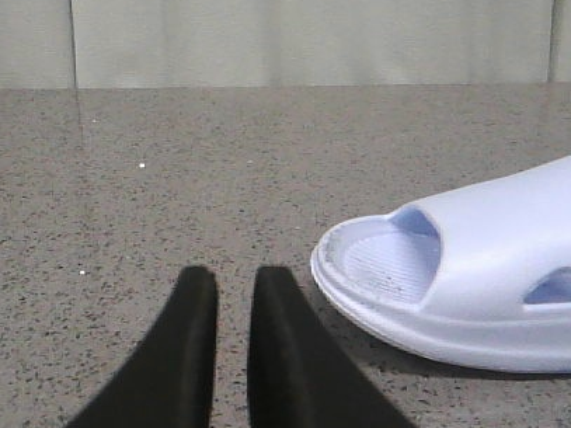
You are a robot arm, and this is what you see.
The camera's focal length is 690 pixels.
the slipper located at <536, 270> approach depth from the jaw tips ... 4.7 inches.
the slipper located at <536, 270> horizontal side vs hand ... Right.
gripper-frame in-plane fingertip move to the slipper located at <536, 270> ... Right by 4.4 inches; down by 2.7 inches.
